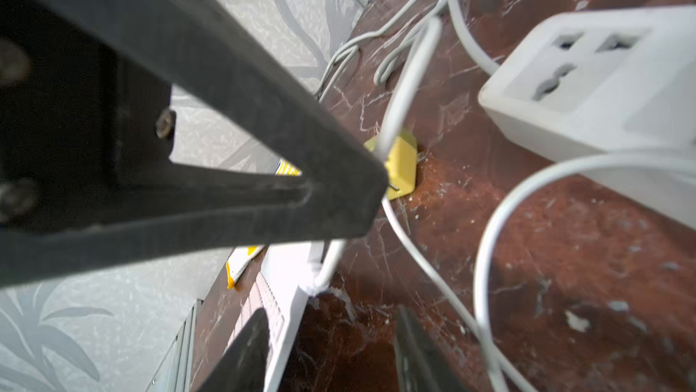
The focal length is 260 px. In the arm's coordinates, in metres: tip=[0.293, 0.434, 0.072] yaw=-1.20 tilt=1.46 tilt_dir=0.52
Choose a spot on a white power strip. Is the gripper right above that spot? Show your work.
White power strip: pixel (600, 84)
Going straight down, the gripper lands at: (437, 363)
Gap right in the image ~ 0.110 m
Gap up in the image ~ 0.044 m
Image right, in the arm's axes = (cos(yaw), sin(yaw)) = (cos(-1.20), sin(-1.20)) = (0.362, -0.932)
Image up, in the arm's axes = (-sin(yaw), cos(yaw)) = (0.932, 0.362)
Move = gap right * image right + gap up * image up = 0.110 * (0.362, -0.932) + 0.044 * (0.932, 0.362) = (0.081, -0.087) m
New position = tip + move = (0.293, 0.434) + (0.081, -0.087) = (0.374, 0.347) m
Distance to move = sqrt(0.081**2 + (-0.087)**2) = 0.119 m
Lined up (within 0.02 m)? 0.119 >= 0.02, so no
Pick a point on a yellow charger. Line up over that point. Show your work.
Yellow charger: pixel (403, 155)
Going straight down, the gripper lands at: (437, 363)
Gap right in the image ~ 0.028 m, after correcting for the viewing angle (in raw pixels, the point is left of the landing spot)
Gap up in the image ~ 0.107 m
Image right, in the arm's axes = (cos(yaw), sin(yaw)) = (cos(-1.20), sin(-1.20)) = (0.362, -0.932)
Image up, in the arm's axes = (-sin(yaw), cos(yaw)) = (0.932, 0.362)
Move = gap right * image right + gap up * image up = 0.028 * (0.362, -0.932) + 0.107 * (0.932, 0.362) = (0.110, 0.013) m
New position = tip + move = (0.293, 0.434) + (0.110, 0.013) = (0.403, 0.447) m
Distance to move = sqrt(0.110**2 + 0.013**2) = 0.111 m
Lined up before the move (within 0.02 m)? 0.111 >= 0.02, so no
